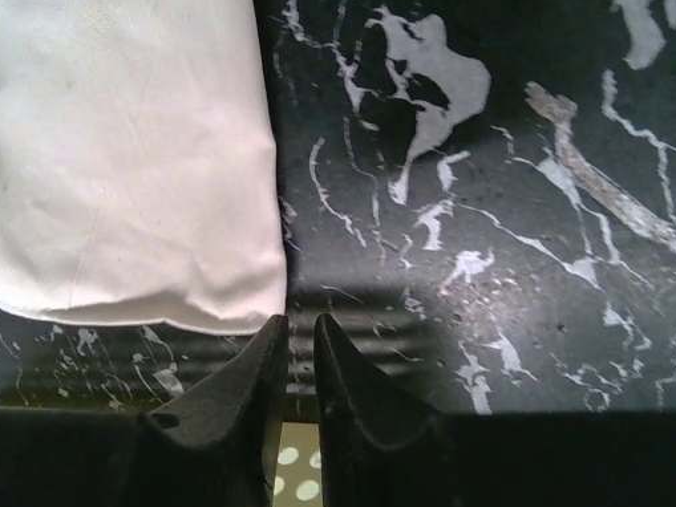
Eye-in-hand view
the surface at <110, 324>/the surface at <320, 102> farther from lens: The surface at <110, 324>.
Euclidean the surface at <86, 189>–the surface at <594, 56>: 6.7 inches.
the surface at <86, 189> depth value: 7.4 inches.
the surface at <120, 328> depth (from camera): 9.6 inches.
distance from camera to the surface at <594, 56>: 5.4 inches.
the surface at <482, 335> distance to camera: 7.4 inches.
